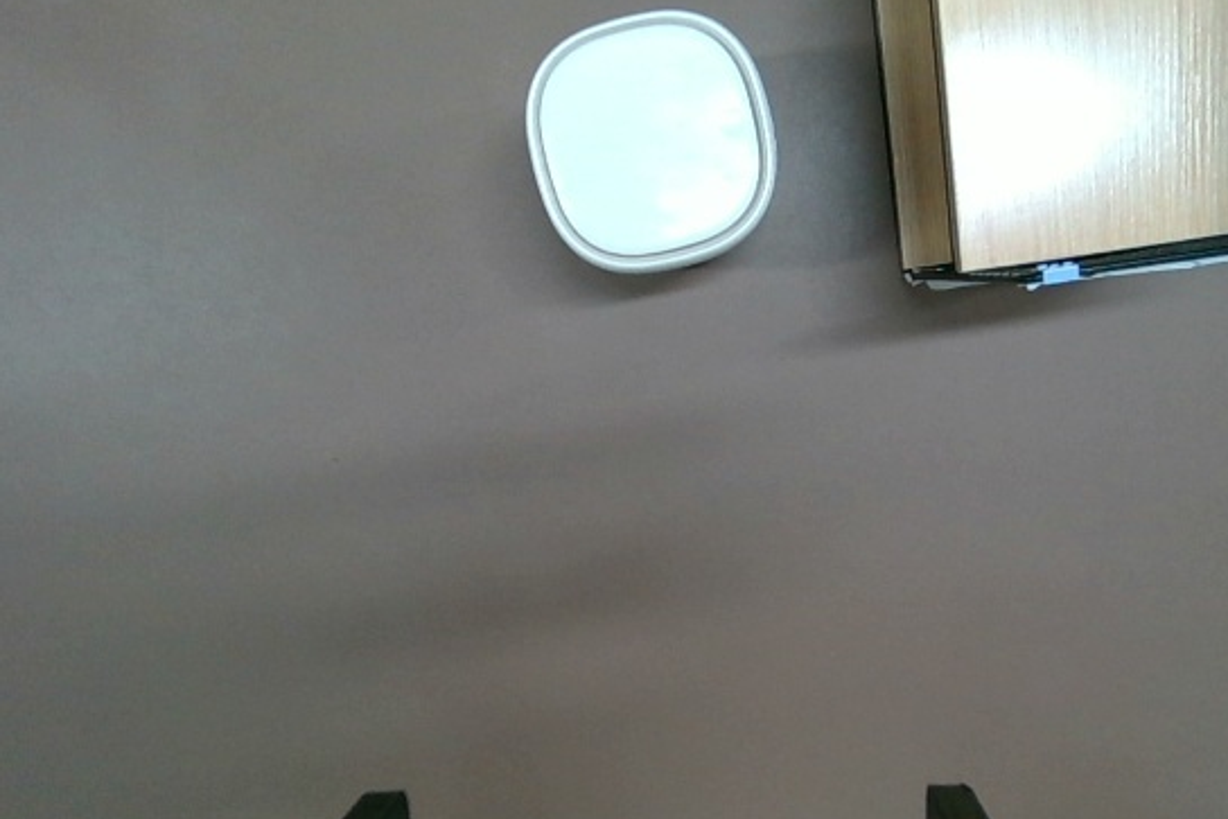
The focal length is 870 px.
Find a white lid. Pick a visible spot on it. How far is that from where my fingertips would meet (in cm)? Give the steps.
Where the fingertips would meet: pixel (677, 778), depth ≈ 15.5 cm
White lid: pixel (648, 127), depth ≈ 47.0 cm
Forward = object depth − fingertip depth = 47.0 − 15.5 = 31.5 cm
Right of the fingertips ≈ -3.5 cm
Down from the fingertips ≈ -24.4 cm
Total distance = √(forward² + right² + down²) = √(31.5² + (-3.5)² + (-24.4)²) = 40.0 cm
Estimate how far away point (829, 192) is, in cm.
61.3
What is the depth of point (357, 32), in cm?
58.8
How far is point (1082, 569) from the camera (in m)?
0.67
